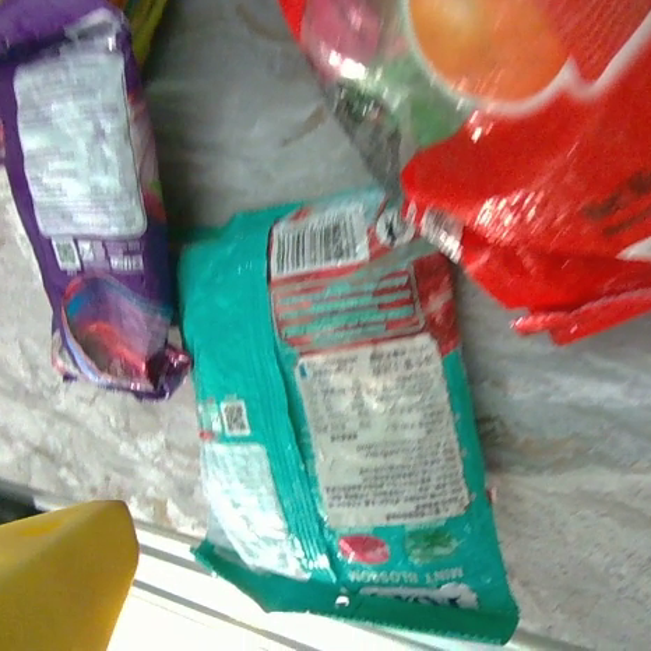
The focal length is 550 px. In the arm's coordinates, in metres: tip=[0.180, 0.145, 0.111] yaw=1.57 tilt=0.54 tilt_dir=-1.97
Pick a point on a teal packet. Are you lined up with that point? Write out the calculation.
Teal packet: at (342, 463)
Going straight down, the gripper lands at: (545, 361)
Error right in the image: about -0.056 m
Error up in the image: about -0.032 m
Image right, in the arm's axes = (cos(yaw), sin(yaw)) = (cos(1.57), sin(1.57)) = (0.001, 1.000)
Image up, in the arm's axes = (-sin(yaw), cos(yaw)) = (-1.000, 0.001)
Move = error right * image right + error up * image up = -0.056 * (0.001, 1.000) + (-0.032) * (-1.000, 0.001) = (0.032, -0.056) m
Target = tip + move = (0.180, 0.145) + (0.032, -0.056) = (0.212, 0.089) m
Length of the move = sqrt(0.032^2 + (-0.056)^2) = 0.064 m
Lined up (within 0.02 m)? 0.064 >= 0.02, so no
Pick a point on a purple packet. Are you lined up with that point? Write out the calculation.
Purple packet: at (53, 116)
Going straight down, the gripper lands at: (545, 361)
Error right in the image: about -0.167 m
Error up in the image: about 0.083 m
Image right, in the arm's axes = (cos(yaw), sin(yaw)) = (cos(1.57), sin(1.57)) = (0.001, 1.000)
Image up, in the arm's axes = (-sin(yaw), cos(yaw)) = (-1.000, 0.001)
Move = error right * image right + error up * image up = -0.167 * (0.001, 1.000) + 0.083 * (-1.000, 0.001) = (-0.083, -0.167) m
Target = tip + move = (0.180, 0.145) + (-0.083, -0.167) = (0.097, -0.022) m
Length of the move = sqrt((-0.083)^2 + (-0.167)^2) = 0.186 m
Lined up (within 0.02 m)? 0.186 >= 0.02, so no
